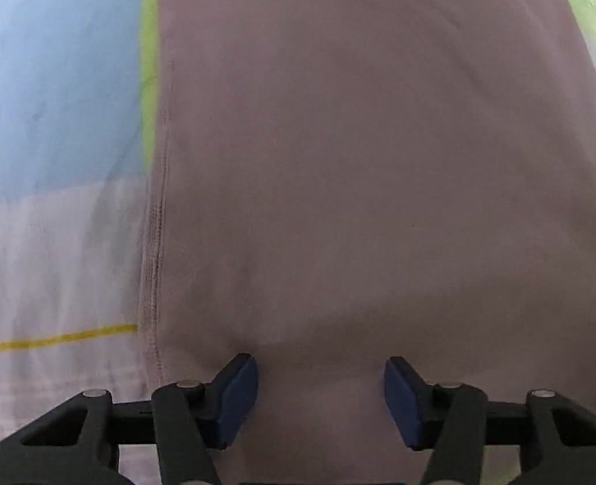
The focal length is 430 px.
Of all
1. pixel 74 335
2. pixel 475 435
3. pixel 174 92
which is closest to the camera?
pixel 475 435

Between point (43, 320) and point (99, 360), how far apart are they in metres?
0.028

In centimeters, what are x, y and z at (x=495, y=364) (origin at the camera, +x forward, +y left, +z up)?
(17.6, -9.0, -5.5)

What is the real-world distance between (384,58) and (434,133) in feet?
0.165

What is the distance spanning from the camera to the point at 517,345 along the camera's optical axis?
18.1cm

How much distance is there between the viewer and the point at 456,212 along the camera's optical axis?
7.68 inches

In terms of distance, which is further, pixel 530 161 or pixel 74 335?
pixel 530 161

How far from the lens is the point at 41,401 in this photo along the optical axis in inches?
5.43

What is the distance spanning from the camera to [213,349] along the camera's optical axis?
0.157 m

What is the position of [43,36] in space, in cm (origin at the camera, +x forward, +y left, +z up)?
(18.0, 13.7, 11.1)

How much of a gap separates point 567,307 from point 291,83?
18.2 centimetres

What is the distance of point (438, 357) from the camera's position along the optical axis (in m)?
0.172

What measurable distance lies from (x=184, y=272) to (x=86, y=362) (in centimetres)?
5.3

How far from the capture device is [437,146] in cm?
20.4

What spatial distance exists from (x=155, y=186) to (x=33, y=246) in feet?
0.189

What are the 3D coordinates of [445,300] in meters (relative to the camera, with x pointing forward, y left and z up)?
(0.179, -0.065, -0.025)

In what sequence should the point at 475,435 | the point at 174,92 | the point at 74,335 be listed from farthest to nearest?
the point at 174,92 → the point at 74,335 → the point at 475,435

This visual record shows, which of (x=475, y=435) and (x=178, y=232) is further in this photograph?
(x=178, y=232)

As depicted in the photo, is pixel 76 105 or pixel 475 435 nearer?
pixel 475 435

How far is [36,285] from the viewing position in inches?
5.83

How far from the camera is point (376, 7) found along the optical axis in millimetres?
227

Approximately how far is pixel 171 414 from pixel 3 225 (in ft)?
0.404

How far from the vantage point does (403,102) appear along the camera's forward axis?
208 millimetres
